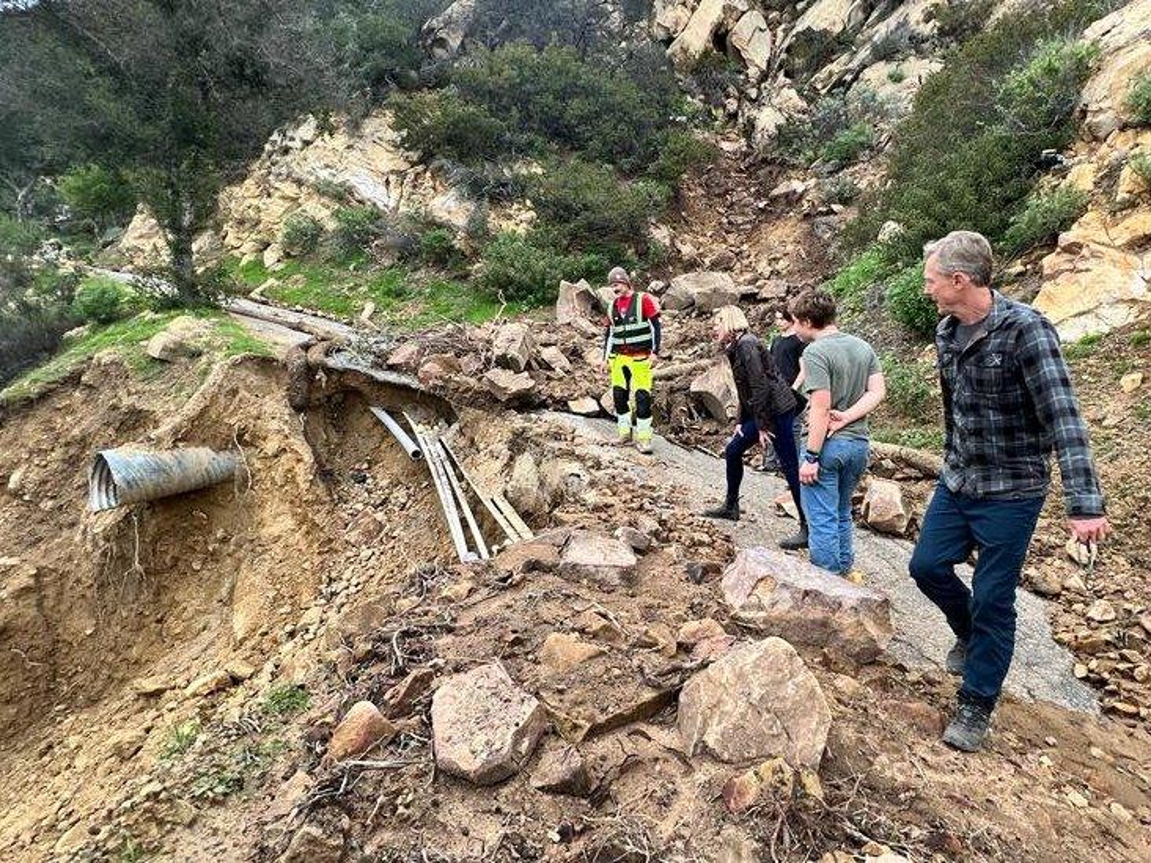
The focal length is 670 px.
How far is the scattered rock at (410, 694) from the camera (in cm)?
297.1
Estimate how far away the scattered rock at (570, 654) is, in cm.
312.1
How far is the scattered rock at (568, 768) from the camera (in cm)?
243.0
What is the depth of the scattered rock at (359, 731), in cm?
274.0
